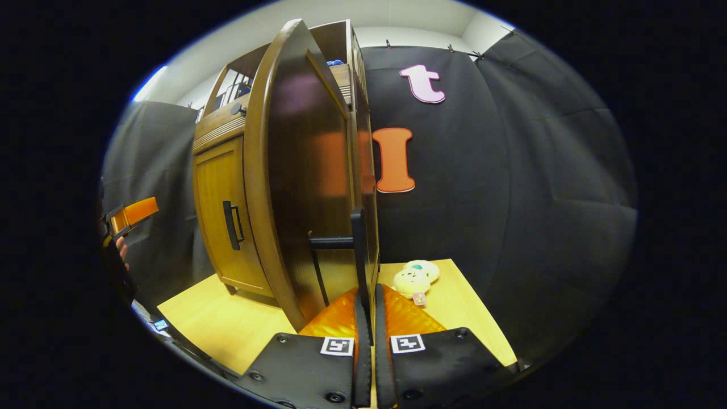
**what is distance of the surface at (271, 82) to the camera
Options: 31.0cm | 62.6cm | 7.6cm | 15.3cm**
7.6cm

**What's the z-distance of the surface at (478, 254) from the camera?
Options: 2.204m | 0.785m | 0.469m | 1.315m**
0.785m

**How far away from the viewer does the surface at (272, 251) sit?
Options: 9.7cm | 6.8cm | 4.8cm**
9.7cm

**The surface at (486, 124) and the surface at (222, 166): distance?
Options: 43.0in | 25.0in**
43.0in

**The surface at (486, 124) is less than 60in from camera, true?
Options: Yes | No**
Yes

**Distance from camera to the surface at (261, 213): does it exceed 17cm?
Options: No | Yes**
No

